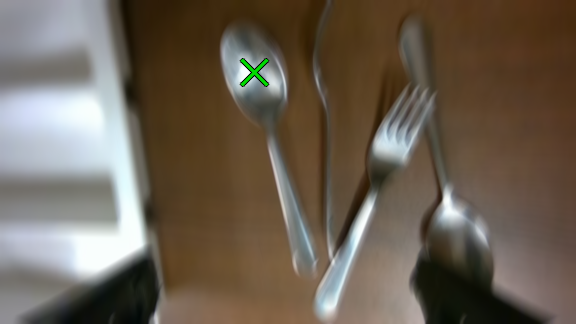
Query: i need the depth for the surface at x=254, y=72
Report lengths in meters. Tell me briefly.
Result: Approximately 0.207 metres.
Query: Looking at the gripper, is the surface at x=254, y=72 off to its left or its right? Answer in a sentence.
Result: It's left for the surface at x=254, y=72.
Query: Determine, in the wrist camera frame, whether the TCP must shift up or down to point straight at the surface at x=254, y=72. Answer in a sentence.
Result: Nudge it up.
